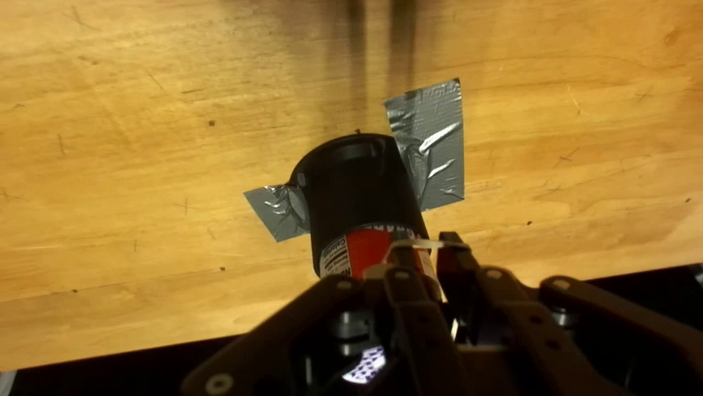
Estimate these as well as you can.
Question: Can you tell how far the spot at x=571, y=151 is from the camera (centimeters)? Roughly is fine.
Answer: about 31 centimeters

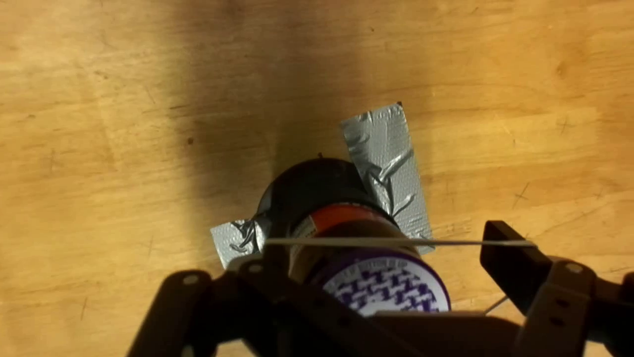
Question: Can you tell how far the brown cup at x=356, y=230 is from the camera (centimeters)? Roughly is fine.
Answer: about 18 centimeters

